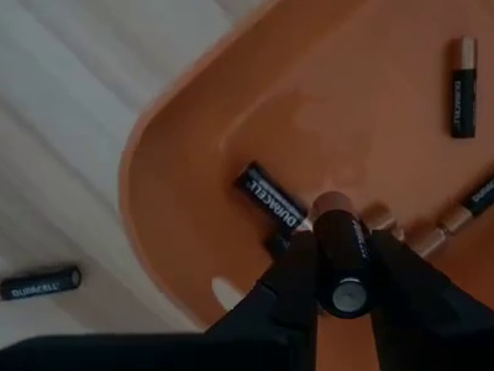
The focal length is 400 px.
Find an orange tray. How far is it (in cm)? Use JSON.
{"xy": [313, 97], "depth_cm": 17.6}
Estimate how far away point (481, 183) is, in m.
0.192
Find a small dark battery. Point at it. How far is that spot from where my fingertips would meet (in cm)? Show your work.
Where the fingertips would meet: at (334, 245), depth ≈ 10.9 cm
Small dark battery: at (463, 74), depth ≈ 17.3 cm
Ahead = object depth - fingertip depth = 17.3 - 10.9 = 6.4 cm
Right of the fingertips ≈ 6.2 cm
Down from the fingertips ≈ -6.2 cm
Distance = sqrt(ahead^2 + right^2 + down^2) = sqrt(6.4^2 + 6.2^2 + (-6.2)^2) = 10.9 cm
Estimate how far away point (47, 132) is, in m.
0.169
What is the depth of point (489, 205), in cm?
18.9
